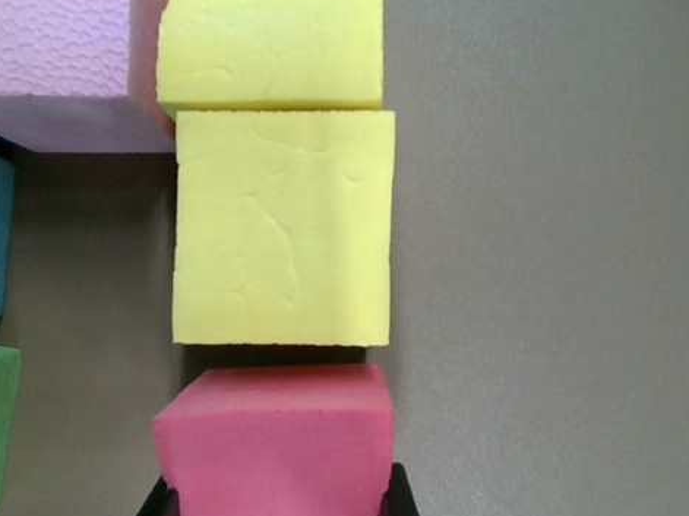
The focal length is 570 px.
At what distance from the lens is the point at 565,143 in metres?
0.217

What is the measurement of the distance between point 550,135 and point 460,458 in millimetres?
125

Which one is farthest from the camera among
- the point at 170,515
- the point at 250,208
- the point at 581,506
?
the point at 581,506

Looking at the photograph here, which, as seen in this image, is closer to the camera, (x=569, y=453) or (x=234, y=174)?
(x=234, y=174)

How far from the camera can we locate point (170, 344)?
208mm

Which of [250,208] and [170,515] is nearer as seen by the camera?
[170,515]

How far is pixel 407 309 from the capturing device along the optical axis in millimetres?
211

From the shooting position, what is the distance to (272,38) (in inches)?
6.19

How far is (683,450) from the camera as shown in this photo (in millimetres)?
209

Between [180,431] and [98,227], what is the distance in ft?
0.360

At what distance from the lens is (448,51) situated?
219mm

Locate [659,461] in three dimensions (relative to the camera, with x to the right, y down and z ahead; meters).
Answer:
(0.116, 0.075, 0.209)

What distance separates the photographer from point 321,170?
0.506 feet

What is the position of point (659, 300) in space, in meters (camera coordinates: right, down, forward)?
(0.117, 0.016, 0.213)

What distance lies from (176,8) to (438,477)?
178mm

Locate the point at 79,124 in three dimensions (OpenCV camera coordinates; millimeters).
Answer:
(-84, -42, 178)

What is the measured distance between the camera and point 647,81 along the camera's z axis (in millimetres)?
220

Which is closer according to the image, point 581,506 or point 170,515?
point 170,515

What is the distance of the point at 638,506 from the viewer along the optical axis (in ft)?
0.680

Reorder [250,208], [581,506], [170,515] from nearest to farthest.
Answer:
[170,515] → [250,208] → [581,506]

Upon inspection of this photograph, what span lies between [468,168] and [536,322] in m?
0.062

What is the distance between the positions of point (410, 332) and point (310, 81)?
99mm

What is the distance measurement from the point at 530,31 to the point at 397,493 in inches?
6.93
